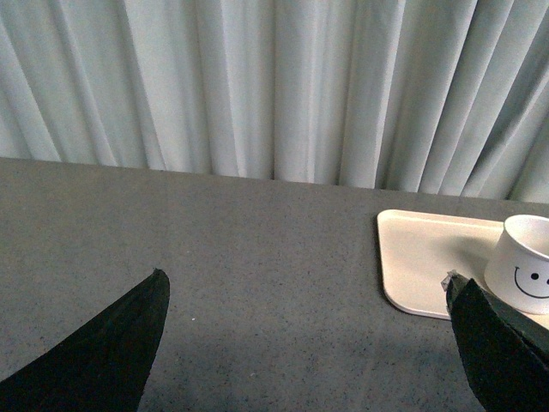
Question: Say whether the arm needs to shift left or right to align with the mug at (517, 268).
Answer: Easy: right.

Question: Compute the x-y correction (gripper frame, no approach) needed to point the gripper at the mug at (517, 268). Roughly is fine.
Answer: It's 26 centimeters right and 17 centimeters down.

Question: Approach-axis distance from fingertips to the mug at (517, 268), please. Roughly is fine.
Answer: The mug at (517, 268): 21 centimeters.

